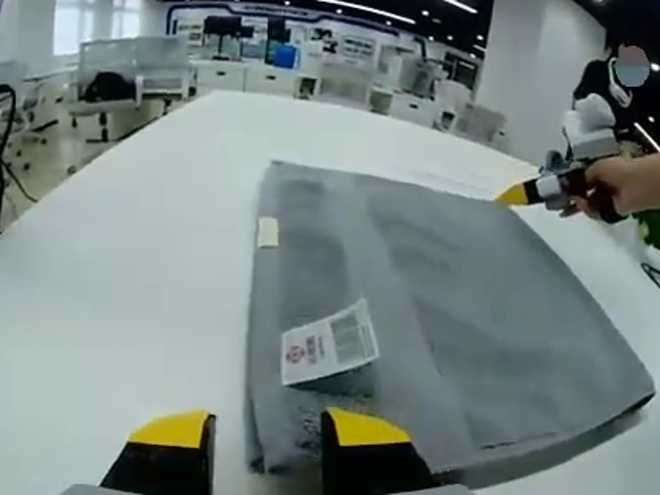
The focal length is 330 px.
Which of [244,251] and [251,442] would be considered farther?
[244,251]

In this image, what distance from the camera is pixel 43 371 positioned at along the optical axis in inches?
4.35

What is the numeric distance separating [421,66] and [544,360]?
3691mm

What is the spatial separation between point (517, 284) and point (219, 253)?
27.0 centimetres

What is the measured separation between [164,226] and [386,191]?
0.262 meters

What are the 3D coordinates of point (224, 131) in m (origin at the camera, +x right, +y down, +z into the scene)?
(-0.168, -0.192, 0.506)

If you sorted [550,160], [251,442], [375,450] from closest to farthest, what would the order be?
[375,450], [251,442], [550,160]

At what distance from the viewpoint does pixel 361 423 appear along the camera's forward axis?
0.096m

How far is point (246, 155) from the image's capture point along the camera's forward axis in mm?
418

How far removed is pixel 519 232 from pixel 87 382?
19.28 inches

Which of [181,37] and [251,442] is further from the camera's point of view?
[181,37]

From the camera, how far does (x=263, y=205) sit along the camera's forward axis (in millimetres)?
299

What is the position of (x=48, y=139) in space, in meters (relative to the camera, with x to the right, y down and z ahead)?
(-2.830, -1.178, 2.388)

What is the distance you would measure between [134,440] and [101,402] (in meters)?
0.065

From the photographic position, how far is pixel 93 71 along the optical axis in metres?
1.792

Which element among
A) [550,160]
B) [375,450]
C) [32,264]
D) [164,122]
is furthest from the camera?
[550,160]

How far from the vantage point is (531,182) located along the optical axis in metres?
0.373

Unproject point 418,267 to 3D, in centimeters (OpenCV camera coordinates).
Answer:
(7.3, 1.6, 27.0)

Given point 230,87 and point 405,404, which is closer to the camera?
point 405,404

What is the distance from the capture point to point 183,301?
0.181 meters

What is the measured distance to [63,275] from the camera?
168 millimetres

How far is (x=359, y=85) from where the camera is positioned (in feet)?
8.318
